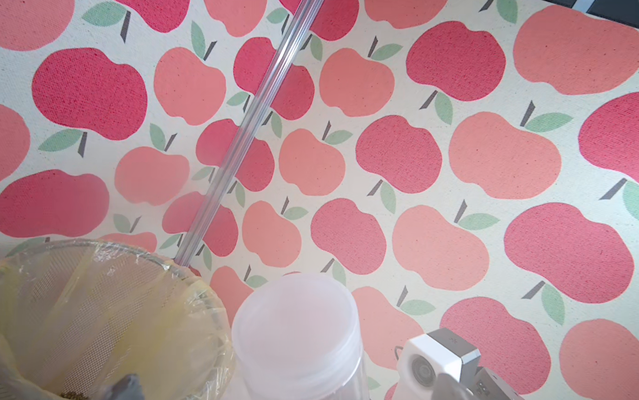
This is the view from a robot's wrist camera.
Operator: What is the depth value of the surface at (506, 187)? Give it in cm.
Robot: It's roughly 63.2 centimetres from the lens.
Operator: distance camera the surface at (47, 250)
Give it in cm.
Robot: The camera is 31.1 centimetres from the surface at (47, 250).
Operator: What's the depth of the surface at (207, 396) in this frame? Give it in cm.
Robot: Approximately 28.4 centimetres.
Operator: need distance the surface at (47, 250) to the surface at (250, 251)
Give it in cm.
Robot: Approximately 53.0 centimetres.
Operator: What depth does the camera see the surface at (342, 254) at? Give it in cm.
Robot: Estimated at 73.4 centimetres.
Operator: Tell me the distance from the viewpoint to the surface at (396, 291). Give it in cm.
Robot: That's 68.6 centimetres.
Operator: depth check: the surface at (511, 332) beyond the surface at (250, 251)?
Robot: nope
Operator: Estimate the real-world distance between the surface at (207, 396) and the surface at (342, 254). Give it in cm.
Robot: Looks like 48.0 centimetres.
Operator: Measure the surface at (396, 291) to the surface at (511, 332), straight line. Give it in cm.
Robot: 21.1 centimetres
